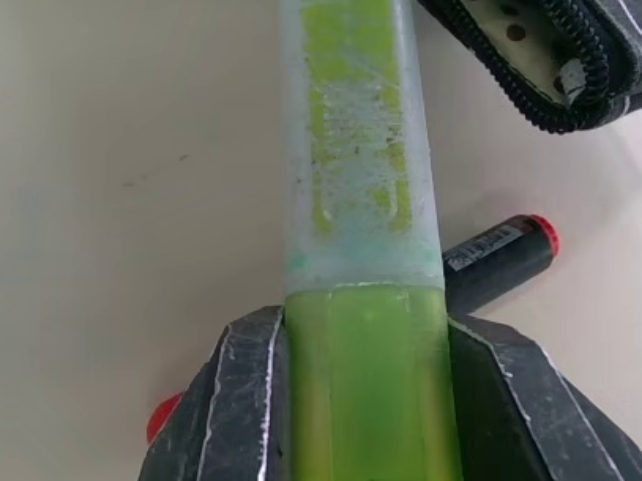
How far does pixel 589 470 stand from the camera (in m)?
0.06

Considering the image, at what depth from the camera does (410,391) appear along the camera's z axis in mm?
84

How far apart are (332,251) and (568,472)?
0.145 ft

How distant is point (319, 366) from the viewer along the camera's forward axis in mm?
86

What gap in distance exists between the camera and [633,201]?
0.19 meters

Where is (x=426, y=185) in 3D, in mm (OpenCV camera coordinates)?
(16, -9, 98)

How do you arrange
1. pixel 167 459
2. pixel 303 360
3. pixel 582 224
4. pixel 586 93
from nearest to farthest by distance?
1. pixel 167 459
2. pixel 303 360
3. pixel 586 93
4. pixel 582 224

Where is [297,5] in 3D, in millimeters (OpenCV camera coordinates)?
(-4, -41, 109)

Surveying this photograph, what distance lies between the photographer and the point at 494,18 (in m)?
0.14

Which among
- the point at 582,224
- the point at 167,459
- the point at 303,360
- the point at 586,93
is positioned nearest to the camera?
the point at 167,459

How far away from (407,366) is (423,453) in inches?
0.46

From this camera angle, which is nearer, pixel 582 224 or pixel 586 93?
pixel 586 93

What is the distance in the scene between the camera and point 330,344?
8.6cm

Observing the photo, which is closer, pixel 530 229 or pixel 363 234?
pixel 363 234

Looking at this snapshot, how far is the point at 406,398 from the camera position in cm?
8.4

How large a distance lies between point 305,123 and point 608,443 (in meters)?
0.06

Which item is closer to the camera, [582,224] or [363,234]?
[363,234]

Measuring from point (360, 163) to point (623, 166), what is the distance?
0.442 feet

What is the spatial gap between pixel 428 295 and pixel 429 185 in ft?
0.06

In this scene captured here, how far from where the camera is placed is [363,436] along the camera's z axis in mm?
82

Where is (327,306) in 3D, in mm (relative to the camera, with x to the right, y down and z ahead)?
(1, 9, 88)

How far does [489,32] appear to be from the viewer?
14.2cm

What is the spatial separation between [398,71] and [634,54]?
5.0 cm
